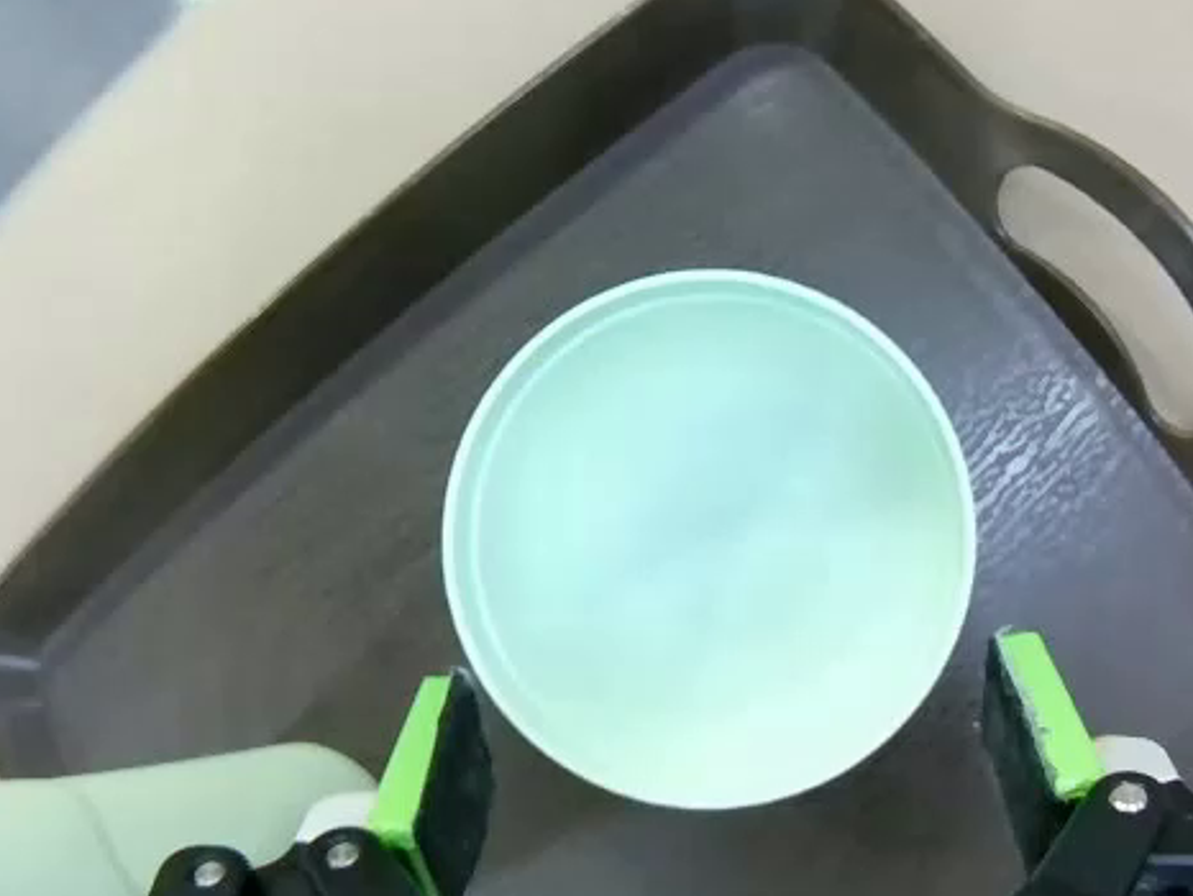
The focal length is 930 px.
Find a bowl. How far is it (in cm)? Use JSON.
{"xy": [710, 528], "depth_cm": 23.2}
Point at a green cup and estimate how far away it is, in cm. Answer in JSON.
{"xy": [55, 835], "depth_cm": 12.7}
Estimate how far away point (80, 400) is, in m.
0.294
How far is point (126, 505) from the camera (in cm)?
26.5
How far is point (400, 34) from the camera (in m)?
0.294
